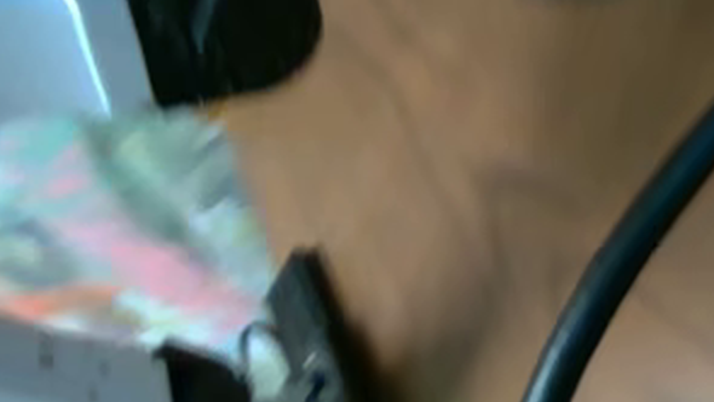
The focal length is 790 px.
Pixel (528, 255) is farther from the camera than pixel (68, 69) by 170mm.
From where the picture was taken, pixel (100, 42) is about 278mm away.
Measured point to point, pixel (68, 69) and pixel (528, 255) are 270mm apart.
